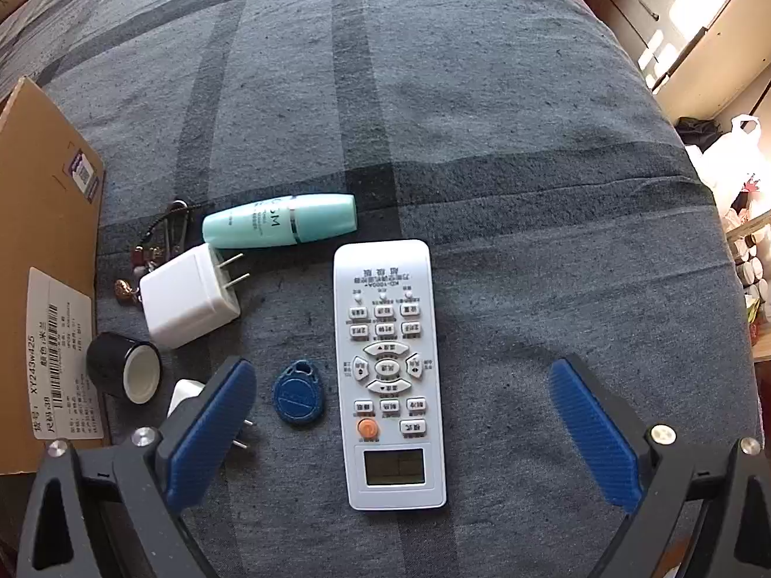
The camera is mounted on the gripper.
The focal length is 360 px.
How far is the white charger plug from where the picture was taken? Round it. Don't use digits.

Sixteen centimetres.

Please tell me the depth of the mint green bottle as seen from the camera. Round it. Don't use digits.

Eighteen centimetres.

Order the grey plaid bedsheet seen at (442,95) and the blue key fob by distance to the camera: which is closest?

The blue key fob.

Check whether the mint green bottle measures more than 1 centimetre from side to side. Return a boolean.

True

